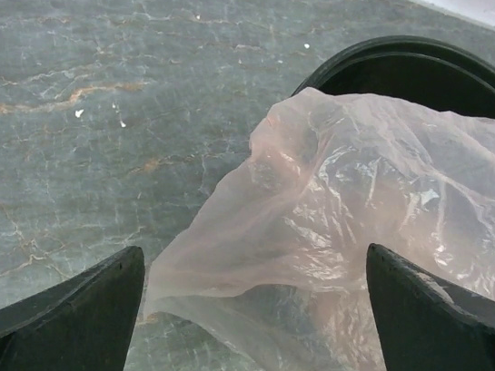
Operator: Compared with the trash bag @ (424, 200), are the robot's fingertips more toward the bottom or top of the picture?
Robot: bottom
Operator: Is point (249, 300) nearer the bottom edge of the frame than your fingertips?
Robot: yes
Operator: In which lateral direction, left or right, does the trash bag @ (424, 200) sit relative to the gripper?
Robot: right
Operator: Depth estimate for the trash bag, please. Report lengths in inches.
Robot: approximately 6.2 inches
